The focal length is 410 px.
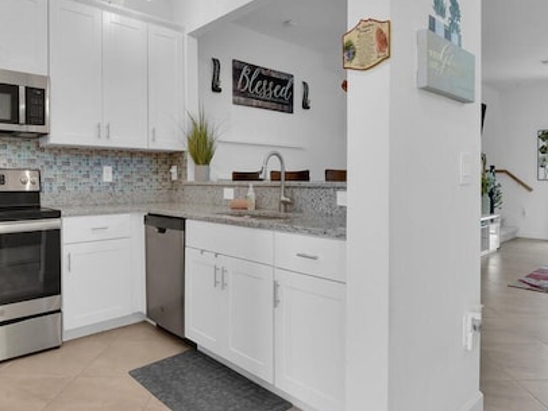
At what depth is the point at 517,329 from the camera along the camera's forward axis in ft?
10.1

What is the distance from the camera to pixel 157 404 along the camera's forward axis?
2.06m

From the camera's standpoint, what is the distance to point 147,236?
3014 mm

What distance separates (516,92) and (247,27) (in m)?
5.67

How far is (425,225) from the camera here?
5.00 feet

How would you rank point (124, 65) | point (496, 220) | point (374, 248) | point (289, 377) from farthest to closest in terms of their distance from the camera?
point (496, 220) > point (124, 65) > point (289, 377) > point (374, 248)

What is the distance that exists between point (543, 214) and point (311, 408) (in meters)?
7.06

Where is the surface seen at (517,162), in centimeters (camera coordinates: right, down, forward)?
(441, -80, 751)

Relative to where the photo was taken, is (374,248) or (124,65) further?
(124,65)

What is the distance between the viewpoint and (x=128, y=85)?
3208 mm

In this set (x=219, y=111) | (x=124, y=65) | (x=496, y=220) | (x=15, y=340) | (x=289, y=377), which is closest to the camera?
(x=289, y=377)

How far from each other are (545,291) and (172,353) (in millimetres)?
3538

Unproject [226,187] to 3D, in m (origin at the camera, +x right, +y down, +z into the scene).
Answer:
(-0.37, -0.14, 3.16)

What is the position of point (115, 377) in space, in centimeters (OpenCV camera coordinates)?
(-88, 95, 234)

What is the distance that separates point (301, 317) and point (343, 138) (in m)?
4.37

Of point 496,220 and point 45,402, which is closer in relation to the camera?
point 45,402

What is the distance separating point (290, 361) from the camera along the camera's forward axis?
1.95 m

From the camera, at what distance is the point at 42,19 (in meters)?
2.75

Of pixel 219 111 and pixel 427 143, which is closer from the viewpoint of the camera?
pixel 427 143

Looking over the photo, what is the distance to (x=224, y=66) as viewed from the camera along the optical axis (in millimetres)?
4141

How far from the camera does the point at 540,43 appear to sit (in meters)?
5.04

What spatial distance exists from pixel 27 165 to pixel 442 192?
2875mm

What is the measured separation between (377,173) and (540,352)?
7.14 ft
